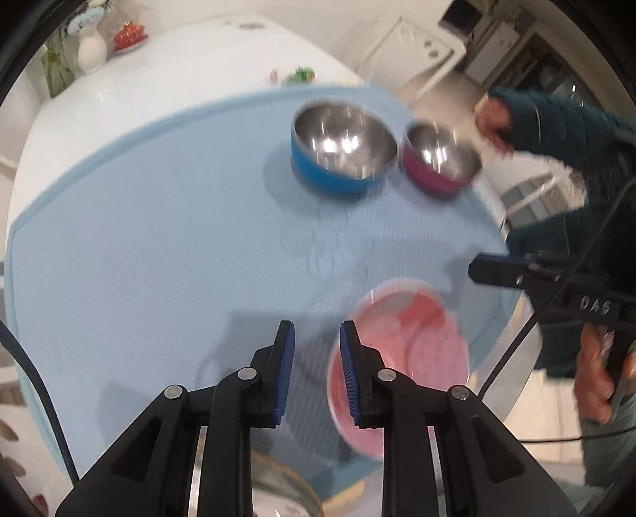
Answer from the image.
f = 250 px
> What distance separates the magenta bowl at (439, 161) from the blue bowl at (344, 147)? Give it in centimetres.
15.8cm
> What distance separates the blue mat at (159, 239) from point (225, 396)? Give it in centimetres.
20.5cm
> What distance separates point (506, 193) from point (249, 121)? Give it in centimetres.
126.0cm
